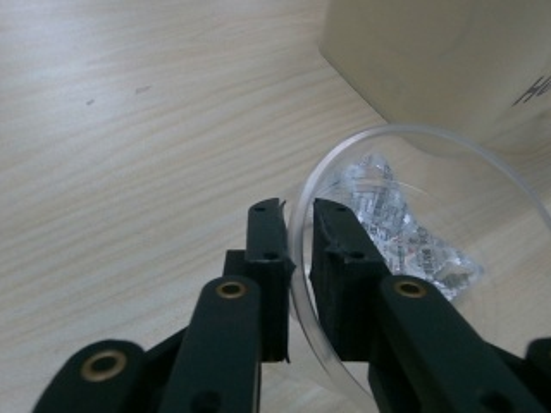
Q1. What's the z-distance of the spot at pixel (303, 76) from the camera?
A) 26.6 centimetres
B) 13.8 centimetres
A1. A) 26.6 centimetres

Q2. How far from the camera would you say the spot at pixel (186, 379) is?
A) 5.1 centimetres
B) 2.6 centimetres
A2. A) 5.1 centimetres

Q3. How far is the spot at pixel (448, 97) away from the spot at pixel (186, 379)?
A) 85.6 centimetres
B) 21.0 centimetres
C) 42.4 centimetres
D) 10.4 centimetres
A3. B) 21.0 centimetres

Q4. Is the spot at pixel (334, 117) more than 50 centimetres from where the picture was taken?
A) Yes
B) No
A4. B) No

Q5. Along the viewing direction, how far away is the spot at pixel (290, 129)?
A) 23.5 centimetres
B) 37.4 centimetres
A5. A) 23.5 centimetres

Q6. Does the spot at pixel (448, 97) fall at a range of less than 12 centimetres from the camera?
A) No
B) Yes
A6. A) No

